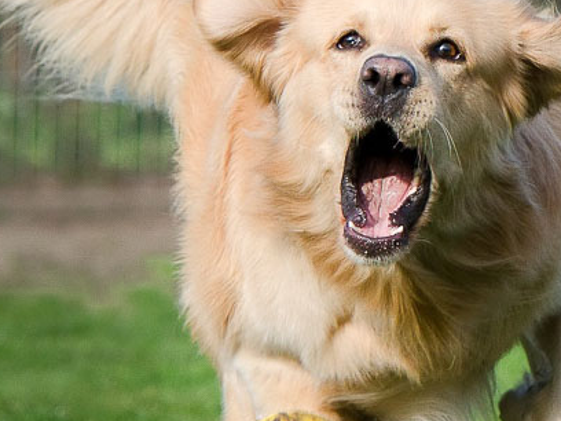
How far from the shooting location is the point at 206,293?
4320 mm

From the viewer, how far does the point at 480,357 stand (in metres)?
3.99

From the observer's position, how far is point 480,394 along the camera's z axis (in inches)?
161

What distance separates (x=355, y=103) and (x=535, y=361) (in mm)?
1106

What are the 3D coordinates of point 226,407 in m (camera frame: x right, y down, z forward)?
(-0.16, 0.57, 4.57)

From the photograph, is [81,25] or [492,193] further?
[81,25]

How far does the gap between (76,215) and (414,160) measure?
7.46m

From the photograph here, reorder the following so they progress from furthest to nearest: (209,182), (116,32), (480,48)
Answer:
(116,32) > (209,182) > (480,48)

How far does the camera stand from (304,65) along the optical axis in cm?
377

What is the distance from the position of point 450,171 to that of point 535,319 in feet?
1.85

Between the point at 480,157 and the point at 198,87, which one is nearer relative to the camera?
the point at 480,157

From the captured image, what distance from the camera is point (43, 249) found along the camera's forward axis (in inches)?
414

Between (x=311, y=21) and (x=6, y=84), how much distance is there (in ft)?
24.5

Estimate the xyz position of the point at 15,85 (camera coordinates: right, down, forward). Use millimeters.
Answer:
(-1844, -868, 10935)

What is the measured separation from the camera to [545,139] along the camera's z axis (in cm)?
396

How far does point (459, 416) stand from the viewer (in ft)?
13.3

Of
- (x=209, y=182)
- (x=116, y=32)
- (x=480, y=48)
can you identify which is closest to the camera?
(x=480, y=48)

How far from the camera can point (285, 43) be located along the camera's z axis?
3860 millimetres

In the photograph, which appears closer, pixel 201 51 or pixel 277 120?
pixel 277 120

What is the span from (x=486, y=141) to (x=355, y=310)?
522mm

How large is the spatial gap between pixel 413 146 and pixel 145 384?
417 centimetres

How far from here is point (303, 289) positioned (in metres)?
3.87

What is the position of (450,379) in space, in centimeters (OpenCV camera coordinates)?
(42, 42, 400)
